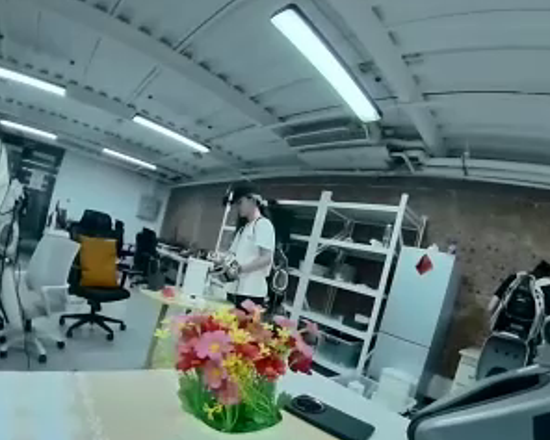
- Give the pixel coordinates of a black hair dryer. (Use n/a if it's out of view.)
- n/a
